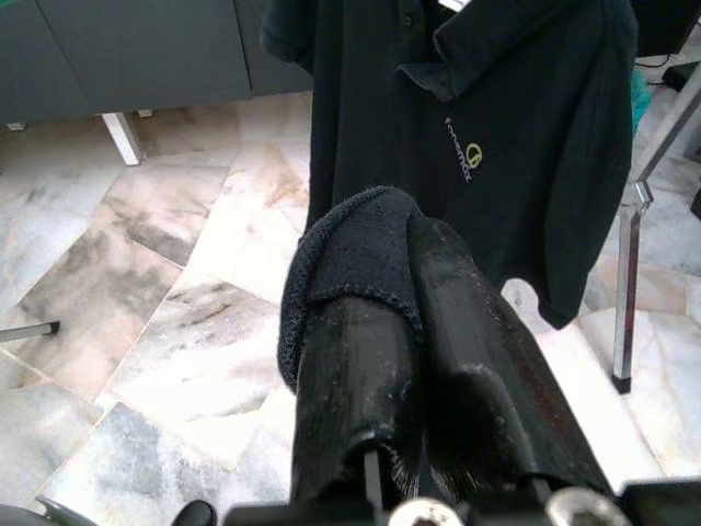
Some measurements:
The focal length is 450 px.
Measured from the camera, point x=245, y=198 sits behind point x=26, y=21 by 27.1 cm.
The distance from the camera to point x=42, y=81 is 97.0 cm.
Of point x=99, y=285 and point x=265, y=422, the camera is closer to point x=265, y=422.
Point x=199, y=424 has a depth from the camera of 78.7 cm.
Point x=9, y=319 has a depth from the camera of 93.8 cm.
